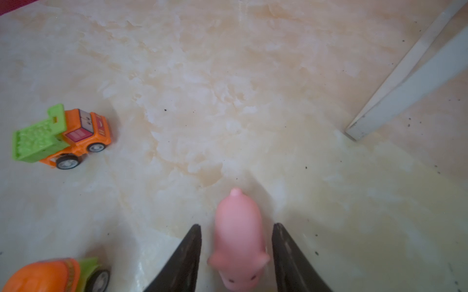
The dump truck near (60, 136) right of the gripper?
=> no
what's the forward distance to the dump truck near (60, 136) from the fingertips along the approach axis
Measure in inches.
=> 1.7 inches
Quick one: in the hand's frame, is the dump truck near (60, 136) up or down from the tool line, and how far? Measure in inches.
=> 1.5 inches up
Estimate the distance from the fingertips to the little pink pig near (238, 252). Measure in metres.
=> 0.012 metres
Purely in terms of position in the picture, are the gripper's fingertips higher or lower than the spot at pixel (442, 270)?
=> higher
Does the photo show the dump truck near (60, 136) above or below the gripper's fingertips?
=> above
